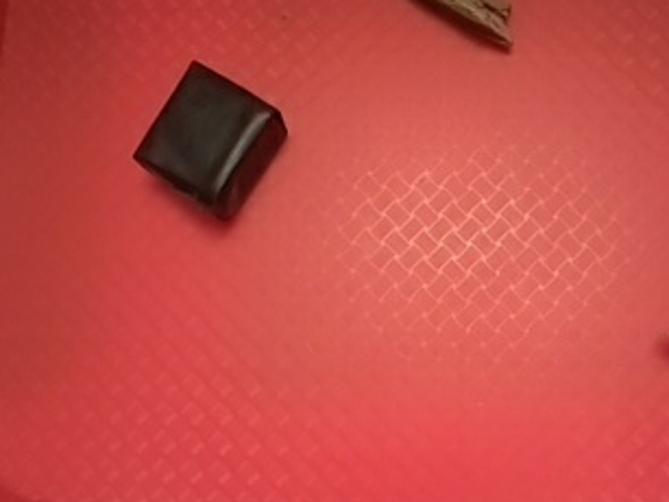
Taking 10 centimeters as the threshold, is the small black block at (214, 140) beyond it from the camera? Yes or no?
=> Yes.
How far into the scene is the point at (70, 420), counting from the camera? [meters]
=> Its depth is about 0.293 meters.
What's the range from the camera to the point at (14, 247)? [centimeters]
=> 31.2 centimeters, roughly.
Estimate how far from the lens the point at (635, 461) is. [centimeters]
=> Somewhere near 26.8 centimeters.
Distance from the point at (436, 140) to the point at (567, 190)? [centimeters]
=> approx 5.8 centimeters
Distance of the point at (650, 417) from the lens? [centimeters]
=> I'd estimate 27.1 centimeters.
